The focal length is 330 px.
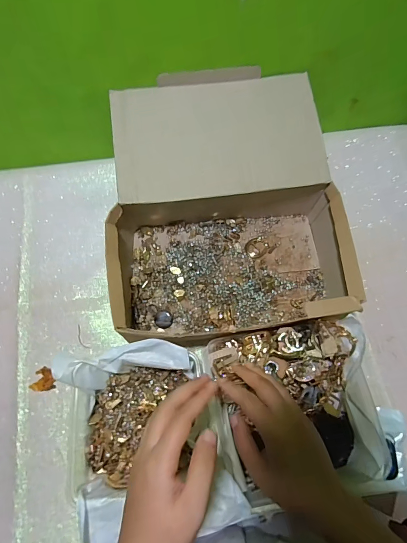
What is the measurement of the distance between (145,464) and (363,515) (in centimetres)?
18.9

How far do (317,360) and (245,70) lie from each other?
0.440m

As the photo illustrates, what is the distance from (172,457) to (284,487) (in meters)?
0.112

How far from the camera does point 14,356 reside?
494 millimetres

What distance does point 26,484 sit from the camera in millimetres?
438

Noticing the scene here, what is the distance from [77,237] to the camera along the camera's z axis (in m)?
0.569

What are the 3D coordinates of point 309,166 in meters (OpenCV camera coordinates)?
(0.158, -0.157, 0.481)

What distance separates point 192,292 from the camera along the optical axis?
0.526m

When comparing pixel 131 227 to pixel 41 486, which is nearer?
pixel 41 486

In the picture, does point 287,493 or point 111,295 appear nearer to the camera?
point 287,493

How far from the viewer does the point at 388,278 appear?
0.539 metres

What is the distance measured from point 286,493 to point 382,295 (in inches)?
14.15

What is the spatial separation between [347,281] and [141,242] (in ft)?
1.078

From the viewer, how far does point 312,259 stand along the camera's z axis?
54.4cm

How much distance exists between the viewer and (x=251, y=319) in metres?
0.510

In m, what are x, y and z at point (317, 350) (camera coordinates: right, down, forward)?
(0.150, 0.104, 0.426)

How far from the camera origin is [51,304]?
0.526 metres

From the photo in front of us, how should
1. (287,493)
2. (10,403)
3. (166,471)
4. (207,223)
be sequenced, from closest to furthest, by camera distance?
(166,471), (287,493), (10,403), (207,223)

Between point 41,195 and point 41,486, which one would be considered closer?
point 41,486

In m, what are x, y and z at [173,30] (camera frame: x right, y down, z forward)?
(-0.043, -0.348, 0.468)

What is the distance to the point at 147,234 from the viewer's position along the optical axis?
0.563 m

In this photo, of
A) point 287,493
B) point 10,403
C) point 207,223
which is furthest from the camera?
point 207,223

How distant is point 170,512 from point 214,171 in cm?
41.1
